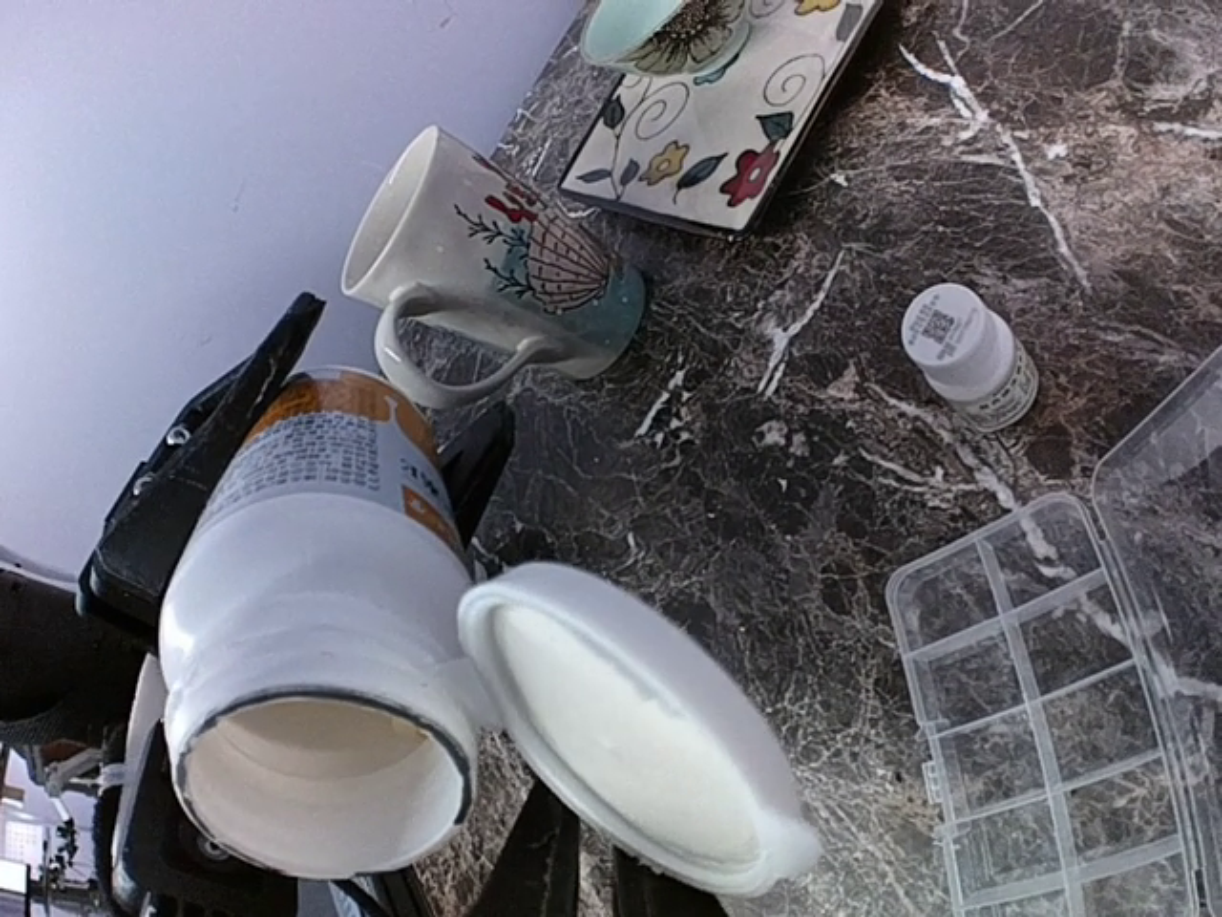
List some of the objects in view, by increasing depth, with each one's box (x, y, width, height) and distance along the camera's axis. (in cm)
1. small white bottle: [901, 283, 138, 151]; 14.8 cm
2. white seashell mug: [342, 126, 303, 283]; 26.6 cm
3. floral square plate: [561, 0, 321, 235]; 32.5 cm

